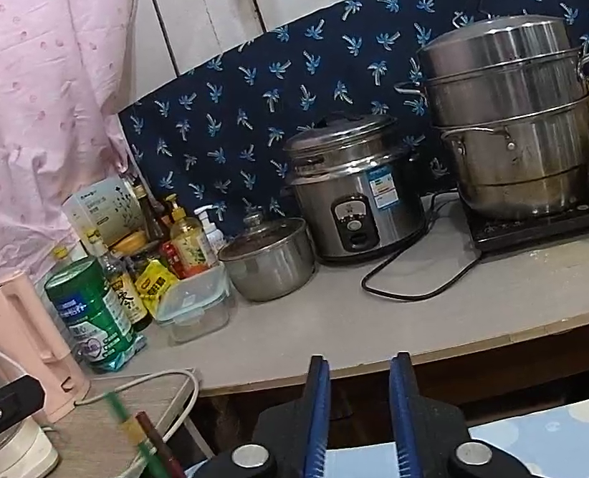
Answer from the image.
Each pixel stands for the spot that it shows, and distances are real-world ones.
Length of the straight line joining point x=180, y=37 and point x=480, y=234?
98.9 cm.
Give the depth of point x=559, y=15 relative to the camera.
80.3 cm.
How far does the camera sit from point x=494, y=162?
64.1 cm.
